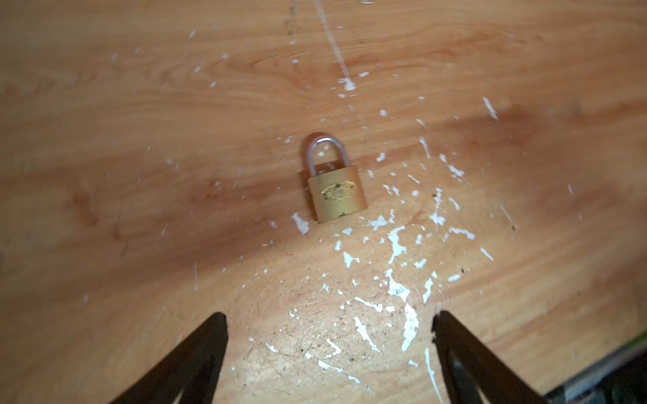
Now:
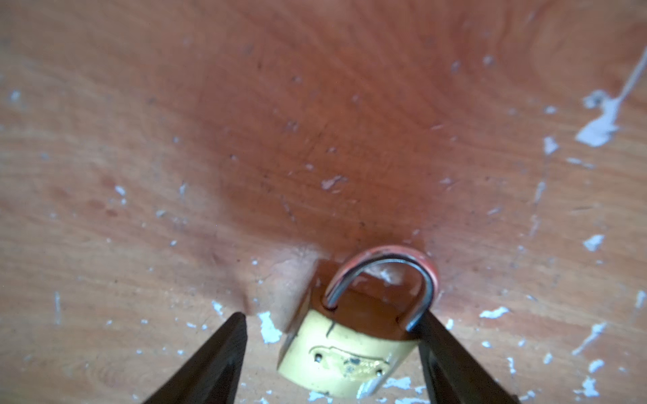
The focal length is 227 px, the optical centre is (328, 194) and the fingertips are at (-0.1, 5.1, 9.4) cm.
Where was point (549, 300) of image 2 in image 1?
[393, 140]
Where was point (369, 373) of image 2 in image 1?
[349, 188]
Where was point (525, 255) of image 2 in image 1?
[368, 128]
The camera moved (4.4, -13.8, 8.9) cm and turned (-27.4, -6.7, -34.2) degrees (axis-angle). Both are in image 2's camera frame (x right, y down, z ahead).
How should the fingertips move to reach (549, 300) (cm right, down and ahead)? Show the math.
Same point in image 1: (393, 140)
Lens distortion: small
Corrected for the turn = (393, 140) rotated by (27.4, 6.7, 34.2) degrees = (502, 76)
Disparity in y = 76 - 300 = -224 px
Pixels from centre = 76 - 194 = -118 px
Depth = (focal length * move down - pixels from centre * move ahead) / disparity = (227 * (-13.8) - (-118) * 8.9) / (-224) = (-3132.6 - (-1050.2)) / (-224) = -2082.4 / (-224) = 9.3 cm
Right of the camera: about 9.1 cm
Down from the camera: about 4.1 cm
From the fingertips = (right, down, depth) - fingertips = (9.1, 4.1, 9.3) - (-0.1, 5.1, 9.4) = (9.2, -1.0, -0.1) cm
Between the fingers? no
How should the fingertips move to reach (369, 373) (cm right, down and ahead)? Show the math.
Same point in image 1: (349, 188)
Lens distortion: small
Corrected for the turn = (349, 188) rotated by (27.4, 6.7, 34.2) degrees = (414, 99)
Disparity in y = 99 - 373 = -274 px
Pixels from centre = 99 - 194 = -95 px
Depth = (focal length * move down - pixels from centre * move ahead) / disparity = (227 * (-13.8) - (-95) * 8.9) / (-274) = (-3132.6 - (-845.5)) / (-274) = -2287.1 / (-274) = 8.3 cm
Right of the camera: about 1.5 cm
Down from the camera: about 6.1 cm
From the fingertips = (right, down, depth) - fingertips = (1.5, 6.1, 8.3) - (-0.1, 5.1, 9.4) = (1.6, 1.0, -1.1) cm
Between the fingers? yes
